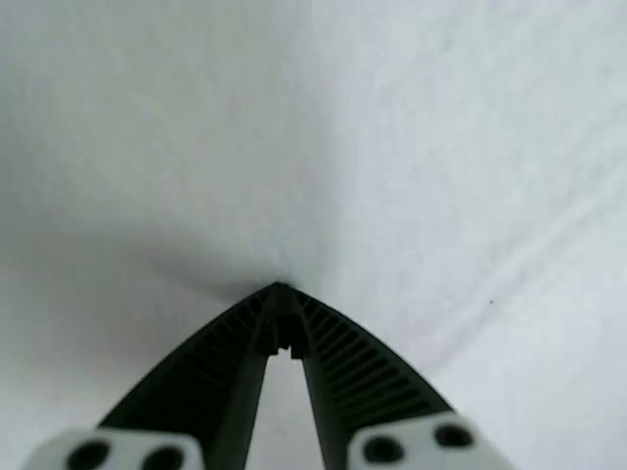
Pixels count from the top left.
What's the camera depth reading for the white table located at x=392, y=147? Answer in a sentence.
The camera is 128 millimeters from the white table located at x=392, y=147.
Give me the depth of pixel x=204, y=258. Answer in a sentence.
It's roughly 139 millimeters from the lens.
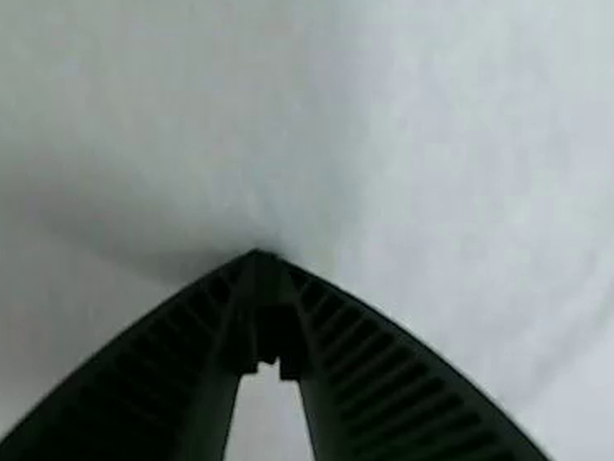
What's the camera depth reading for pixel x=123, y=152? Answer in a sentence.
The camera is 133 millimeters from pixel x=123, y=152.
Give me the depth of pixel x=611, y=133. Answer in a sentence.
It's roughly 140 millimeters from the lens.
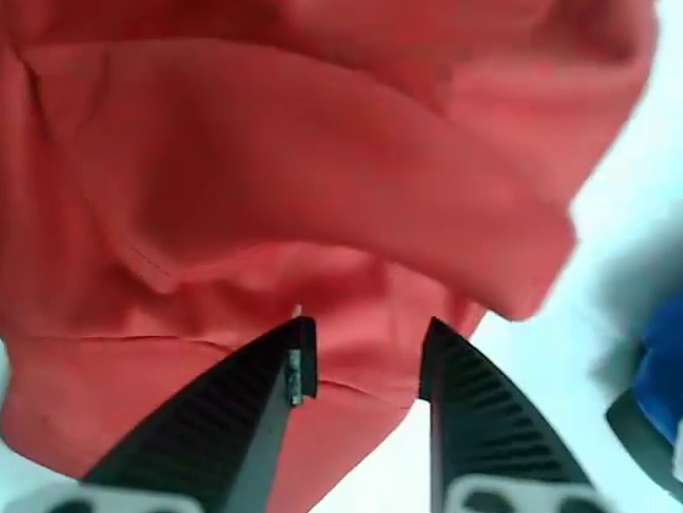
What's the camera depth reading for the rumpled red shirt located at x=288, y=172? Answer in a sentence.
The camera is 153 millimeters from the rumpled red shirt located at x=288, y=172.
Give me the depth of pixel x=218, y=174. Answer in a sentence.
It's roughly 154 millimeters from the lens.
